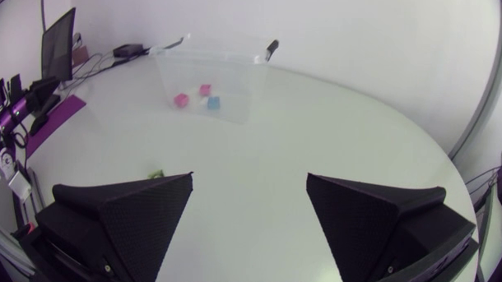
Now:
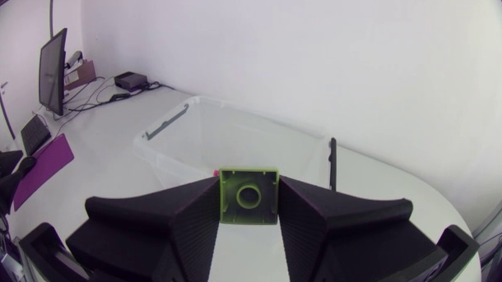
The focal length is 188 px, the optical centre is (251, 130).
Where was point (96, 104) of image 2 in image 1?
[100, 70]
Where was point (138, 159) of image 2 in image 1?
[142, 90]
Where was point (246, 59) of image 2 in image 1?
[223, 16]
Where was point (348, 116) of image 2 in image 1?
[304, 48]
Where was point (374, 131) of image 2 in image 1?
[328, 59]
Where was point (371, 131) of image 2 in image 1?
[325, 58]
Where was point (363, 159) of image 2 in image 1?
[322, 81]
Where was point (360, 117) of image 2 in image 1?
[314, 48]
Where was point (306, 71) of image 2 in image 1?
[268, 19]
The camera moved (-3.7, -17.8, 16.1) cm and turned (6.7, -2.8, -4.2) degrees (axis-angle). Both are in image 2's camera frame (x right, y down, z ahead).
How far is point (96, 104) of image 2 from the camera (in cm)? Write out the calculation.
In image 1: (100, 70)
Lens distortion: too large to triangulate
Depth: about 68.0 cm
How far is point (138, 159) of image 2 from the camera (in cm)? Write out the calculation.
In image 1: (142, 90)
Lens distortion: too large to triangulate
Depth: about 44.5 cm
